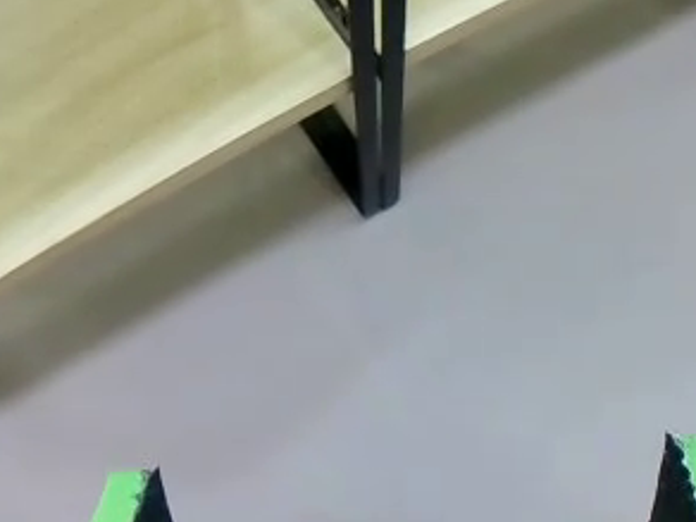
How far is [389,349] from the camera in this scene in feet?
1.582

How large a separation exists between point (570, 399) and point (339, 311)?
140 mm

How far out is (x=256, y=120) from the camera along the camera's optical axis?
1.143 feet

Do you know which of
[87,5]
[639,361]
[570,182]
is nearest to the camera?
[87,5]

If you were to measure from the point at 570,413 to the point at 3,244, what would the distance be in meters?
0.309

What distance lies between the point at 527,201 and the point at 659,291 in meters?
0.095

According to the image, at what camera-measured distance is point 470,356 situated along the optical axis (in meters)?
0.479

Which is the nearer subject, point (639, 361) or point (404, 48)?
point (404, 48)

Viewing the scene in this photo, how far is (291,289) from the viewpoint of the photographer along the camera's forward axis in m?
0.495

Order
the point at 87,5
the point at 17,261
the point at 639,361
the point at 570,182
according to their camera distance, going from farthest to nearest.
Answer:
1. the point at 570,182
2. the point at 639,361
3. the point at 87,5
4. the point at 17,261

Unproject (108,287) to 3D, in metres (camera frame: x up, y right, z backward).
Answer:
(-0.016, -0.142, -0.501)

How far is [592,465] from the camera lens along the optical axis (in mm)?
457

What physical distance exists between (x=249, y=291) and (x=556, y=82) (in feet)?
0.761

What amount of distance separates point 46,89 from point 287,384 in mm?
211

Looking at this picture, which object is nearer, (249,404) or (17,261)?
(17,261)

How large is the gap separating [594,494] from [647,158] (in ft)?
0.682

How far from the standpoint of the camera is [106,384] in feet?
1.585

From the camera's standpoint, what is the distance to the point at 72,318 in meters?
0.496

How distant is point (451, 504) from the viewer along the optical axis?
0.455 meters

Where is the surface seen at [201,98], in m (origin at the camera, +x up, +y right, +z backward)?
(0.067, -0.061, -0.353)

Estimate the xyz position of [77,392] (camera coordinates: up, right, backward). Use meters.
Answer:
(-0.075, -0.157, -0.482)

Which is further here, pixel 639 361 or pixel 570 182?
pixel 570 182

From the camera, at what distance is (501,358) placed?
1.567 feet
